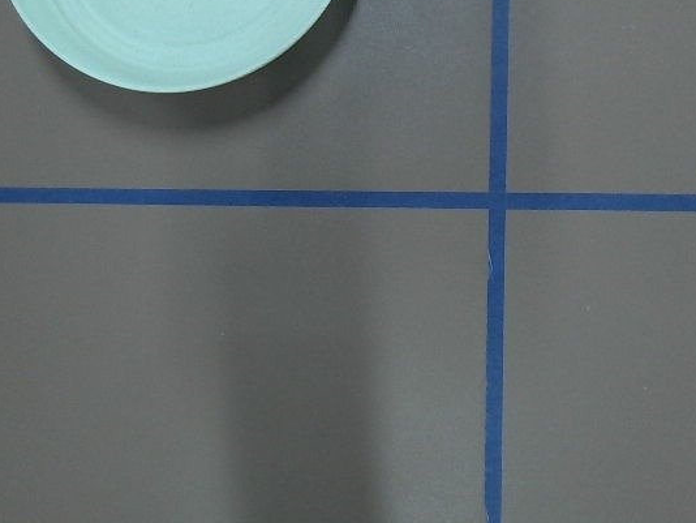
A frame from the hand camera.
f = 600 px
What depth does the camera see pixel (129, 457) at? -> roughly 38.8 centimetres
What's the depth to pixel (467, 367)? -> roughly 36.8 centimetres
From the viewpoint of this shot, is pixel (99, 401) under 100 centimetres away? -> yes
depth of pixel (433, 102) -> roughly 36.7 centimetres
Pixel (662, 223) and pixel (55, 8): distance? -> roughly 39.3 centimetres
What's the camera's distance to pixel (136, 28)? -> roughly 37.5 centimetres
